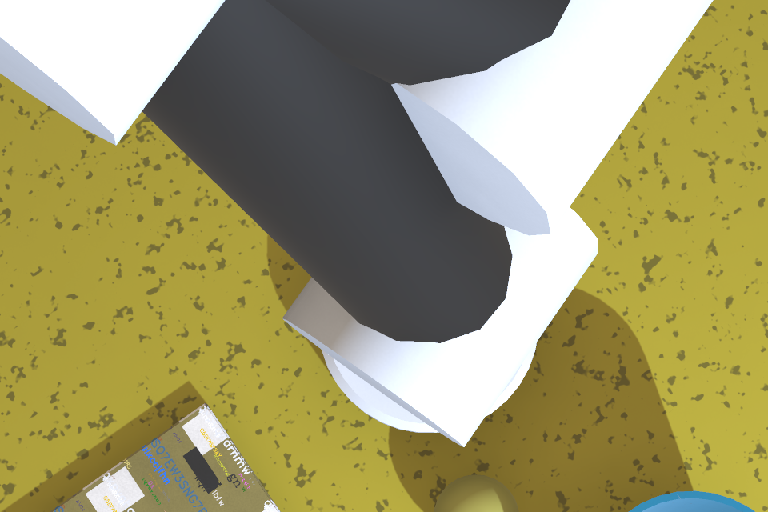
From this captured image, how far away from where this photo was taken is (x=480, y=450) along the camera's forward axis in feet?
2.03

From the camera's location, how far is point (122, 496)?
60.6 centimetres

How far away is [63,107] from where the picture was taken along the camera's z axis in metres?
0.21

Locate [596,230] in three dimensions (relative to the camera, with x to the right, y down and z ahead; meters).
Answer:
(0.106, -0.013, 0.634)

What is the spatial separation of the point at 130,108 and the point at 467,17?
8.7cm

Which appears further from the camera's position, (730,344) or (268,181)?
(730,344)

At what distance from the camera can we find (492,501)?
1.899ft

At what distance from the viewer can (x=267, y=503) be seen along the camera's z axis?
0.60 meters

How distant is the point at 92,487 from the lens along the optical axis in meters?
0.61

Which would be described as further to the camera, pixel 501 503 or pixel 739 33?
pixel 739 33

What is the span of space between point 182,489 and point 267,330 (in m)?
0.09

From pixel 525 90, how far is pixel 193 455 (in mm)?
377

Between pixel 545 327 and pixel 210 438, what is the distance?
0.22m

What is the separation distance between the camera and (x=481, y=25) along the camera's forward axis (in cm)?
26.0

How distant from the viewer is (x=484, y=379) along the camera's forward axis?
43.0 cm

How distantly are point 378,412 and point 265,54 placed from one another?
1.217ft

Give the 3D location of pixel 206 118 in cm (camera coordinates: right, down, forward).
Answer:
(-3.5, -2.7, 25.1)

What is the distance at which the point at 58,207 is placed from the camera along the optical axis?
25.05 inches

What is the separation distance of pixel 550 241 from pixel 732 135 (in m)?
0.25

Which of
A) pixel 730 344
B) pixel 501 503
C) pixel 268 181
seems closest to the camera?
pixel 268 181

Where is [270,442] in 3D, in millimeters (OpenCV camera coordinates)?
(-55, 91, 619)

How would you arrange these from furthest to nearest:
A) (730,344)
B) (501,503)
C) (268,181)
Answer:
(730,344) → (501,503) → (268,181)
